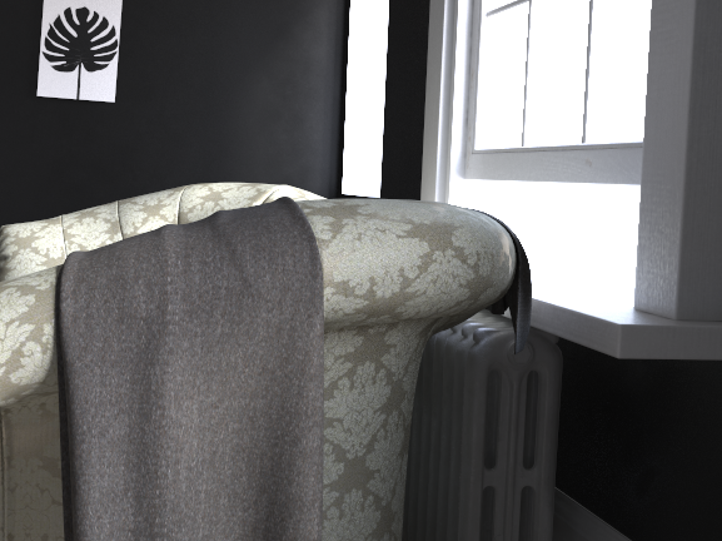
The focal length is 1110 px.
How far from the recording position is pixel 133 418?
1.61 meters

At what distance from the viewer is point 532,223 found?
405cm

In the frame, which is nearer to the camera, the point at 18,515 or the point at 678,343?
the point at 18,515

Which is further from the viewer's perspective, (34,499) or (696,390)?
(696,390)

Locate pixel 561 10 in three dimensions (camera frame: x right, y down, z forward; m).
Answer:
(0.56, -0.73, 3.14)

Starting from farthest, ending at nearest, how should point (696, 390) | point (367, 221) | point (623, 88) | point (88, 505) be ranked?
1. point (623, 88)
2. point (696, 390)
3. point (367, 221)
4. point (88, 505)

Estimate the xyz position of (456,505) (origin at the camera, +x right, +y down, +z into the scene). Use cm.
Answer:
(24, 59, 285)

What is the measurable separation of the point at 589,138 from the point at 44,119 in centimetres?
357

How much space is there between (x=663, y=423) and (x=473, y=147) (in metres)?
1.42

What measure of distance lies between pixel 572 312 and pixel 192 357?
102 cm

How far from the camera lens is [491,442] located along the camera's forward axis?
9.42 feet

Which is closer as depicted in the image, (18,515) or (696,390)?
(18,515)

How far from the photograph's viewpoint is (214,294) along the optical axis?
1642 mm

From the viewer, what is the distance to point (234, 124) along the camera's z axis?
5.91m

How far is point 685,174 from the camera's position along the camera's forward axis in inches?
89.2

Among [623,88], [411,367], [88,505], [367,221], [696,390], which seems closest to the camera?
[88,505]

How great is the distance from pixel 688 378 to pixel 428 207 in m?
0.92

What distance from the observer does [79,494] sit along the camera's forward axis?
1.58 metres

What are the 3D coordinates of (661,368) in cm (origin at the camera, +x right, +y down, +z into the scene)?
(69, 23, 262)

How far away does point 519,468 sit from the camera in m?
2.80

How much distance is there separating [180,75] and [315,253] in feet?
14.3

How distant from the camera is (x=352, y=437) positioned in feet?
6.56

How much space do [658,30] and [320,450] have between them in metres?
1.24
